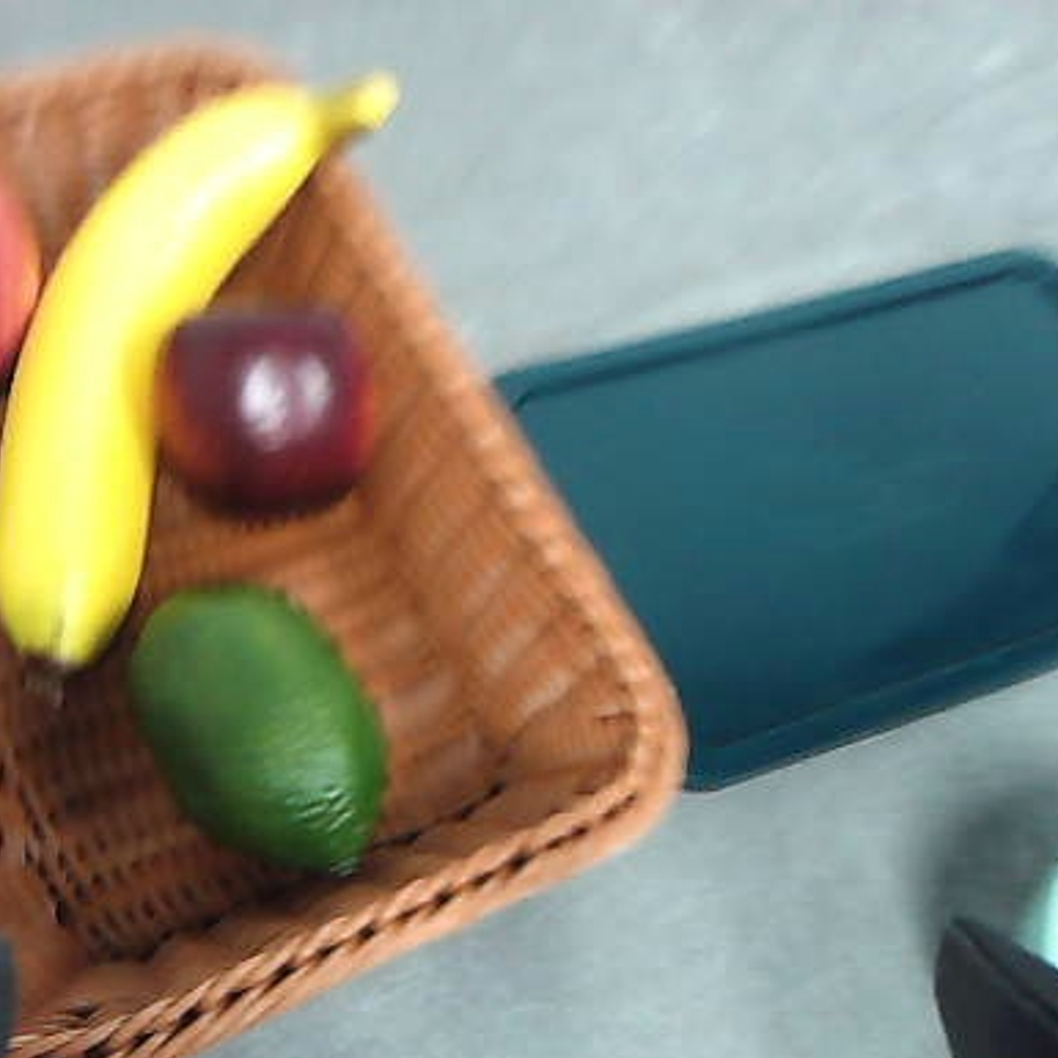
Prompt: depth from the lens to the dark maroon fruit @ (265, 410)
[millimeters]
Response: Roughly 342 millimeters from the viewpoint.

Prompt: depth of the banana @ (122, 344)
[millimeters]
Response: Roughly 358 millimeters from the viewpoint.

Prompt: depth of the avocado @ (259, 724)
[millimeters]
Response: Roughly 307 millimeters from the viewpoint.

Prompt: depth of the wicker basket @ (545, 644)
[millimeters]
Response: Roughly 345 millimeters from the viewpoint.

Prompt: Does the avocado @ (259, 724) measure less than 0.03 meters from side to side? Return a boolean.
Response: false

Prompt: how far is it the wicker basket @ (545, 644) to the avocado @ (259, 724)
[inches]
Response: roughly 3.3 inches

